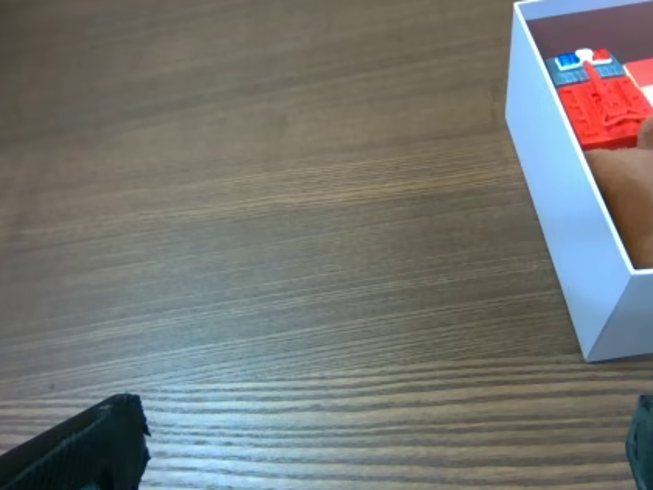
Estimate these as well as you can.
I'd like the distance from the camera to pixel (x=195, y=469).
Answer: 27.3 centimetres
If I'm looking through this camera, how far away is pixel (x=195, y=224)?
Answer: 37.0 centimetres
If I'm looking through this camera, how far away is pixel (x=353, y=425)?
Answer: 26.4 centimetres
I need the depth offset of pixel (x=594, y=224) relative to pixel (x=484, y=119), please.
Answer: -15.4 centimetres
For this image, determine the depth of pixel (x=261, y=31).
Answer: 49.2 centimetres
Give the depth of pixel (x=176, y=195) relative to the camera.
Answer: 39.1 centimetres
